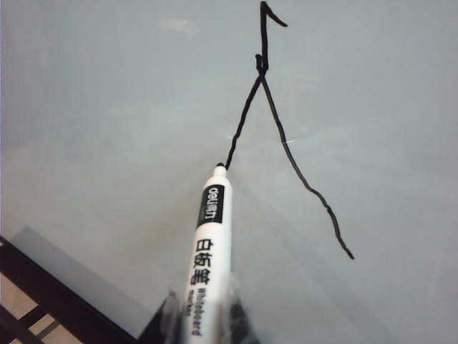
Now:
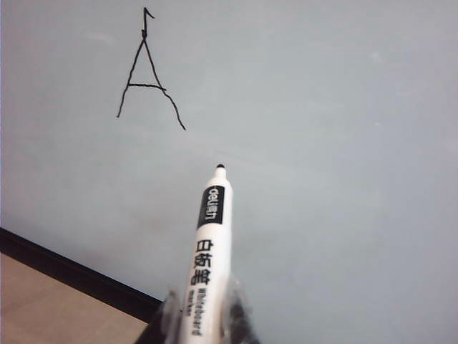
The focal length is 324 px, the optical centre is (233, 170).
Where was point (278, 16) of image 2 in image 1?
out of view
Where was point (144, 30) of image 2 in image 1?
[261, 56]
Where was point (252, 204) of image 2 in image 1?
out of view
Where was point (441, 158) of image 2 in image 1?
out of view
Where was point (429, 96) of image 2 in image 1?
out of view
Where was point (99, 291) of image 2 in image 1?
out of view
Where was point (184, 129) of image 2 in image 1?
[355, 261]
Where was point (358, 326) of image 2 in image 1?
out of view
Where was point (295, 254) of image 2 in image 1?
out of view
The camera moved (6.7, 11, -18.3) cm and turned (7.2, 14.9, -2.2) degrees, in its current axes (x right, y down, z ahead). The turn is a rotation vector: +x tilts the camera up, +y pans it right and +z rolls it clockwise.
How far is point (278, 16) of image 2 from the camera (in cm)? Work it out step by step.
In image 1: out of view, so can't triangulate
Depth by eye ≈ 28.3 cm
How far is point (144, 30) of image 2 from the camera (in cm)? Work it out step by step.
In image 1: (261, 56)
Lens distortion: small
Without the rotation = (261, 56) rotated by (-7.2, -14.9, 2.2) degrees = (180, 99)
Parallax in y = 99 − 30 = 69 px
Pixels from centre = 99 − 170 = -71 px
Depth = (focal length × move down − pixels from centre × move ahead) ÷ parallax = (324 × 11 − (-71) × (-18.3)) ÷ 69 = (3564 − 1299.3) ÷ 69 = 2264.7 ÷ 69 = 32.8 cm
